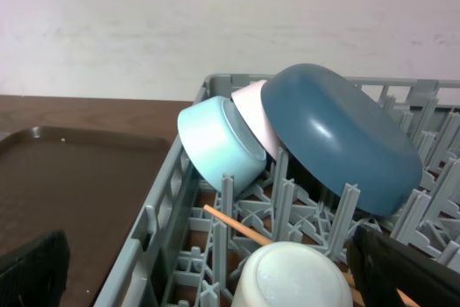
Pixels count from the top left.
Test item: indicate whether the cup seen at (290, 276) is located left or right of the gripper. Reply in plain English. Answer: right
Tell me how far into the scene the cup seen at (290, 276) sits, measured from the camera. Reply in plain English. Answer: Maybe 154 mm.
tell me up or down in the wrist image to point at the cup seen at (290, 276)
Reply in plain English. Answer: That's a move down.
